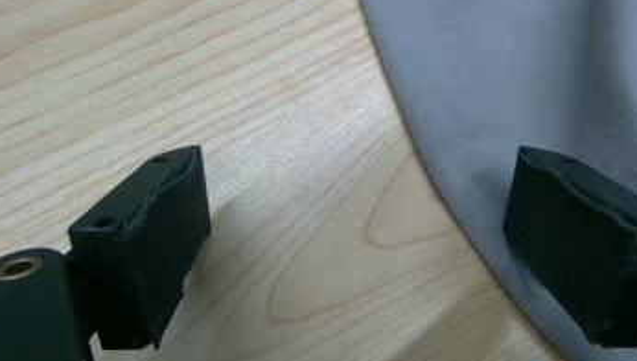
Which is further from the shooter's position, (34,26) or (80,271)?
(34,26)

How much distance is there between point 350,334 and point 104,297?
0.177 feet

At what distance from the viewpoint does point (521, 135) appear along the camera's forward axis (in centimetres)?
11.6

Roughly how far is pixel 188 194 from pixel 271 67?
0.058 meters

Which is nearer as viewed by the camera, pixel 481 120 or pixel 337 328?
pixel 337 328

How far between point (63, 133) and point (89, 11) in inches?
1.87

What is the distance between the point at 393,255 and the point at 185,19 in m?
0.102

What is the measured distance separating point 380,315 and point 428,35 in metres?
0.090

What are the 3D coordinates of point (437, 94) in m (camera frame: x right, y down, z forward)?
(0.036, -0.026, 0.121)

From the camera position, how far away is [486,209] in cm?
10.6

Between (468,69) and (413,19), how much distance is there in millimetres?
26

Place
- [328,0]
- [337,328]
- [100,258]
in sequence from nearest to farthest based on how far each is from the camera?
[100,258] → [337,328] → [328,0]

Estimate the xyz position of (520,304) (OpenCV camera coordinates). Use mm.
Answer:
(50, 31, 96)

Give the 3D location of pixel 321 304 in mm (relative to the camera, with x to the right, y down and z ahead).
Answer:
(1, 30, 97)

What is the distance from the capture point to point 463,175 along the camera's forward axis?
110 mm

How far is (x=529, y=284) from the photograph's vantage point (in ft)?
0.321

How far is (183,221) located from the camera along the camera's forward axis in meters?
0.081

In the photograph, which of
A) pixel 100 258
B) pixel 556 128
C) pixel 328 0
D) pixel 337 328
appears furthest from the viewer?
pixel 328 0

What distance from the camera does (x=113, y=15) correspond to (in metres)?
0.136

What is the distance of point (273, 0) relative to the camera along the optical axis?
0.138 meters

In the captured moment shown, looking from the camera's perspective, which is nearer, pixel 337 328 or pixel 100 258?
pixel 100 258

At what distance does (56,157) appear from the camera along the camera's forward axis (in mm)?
114

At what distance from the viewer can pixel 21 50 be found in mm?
130
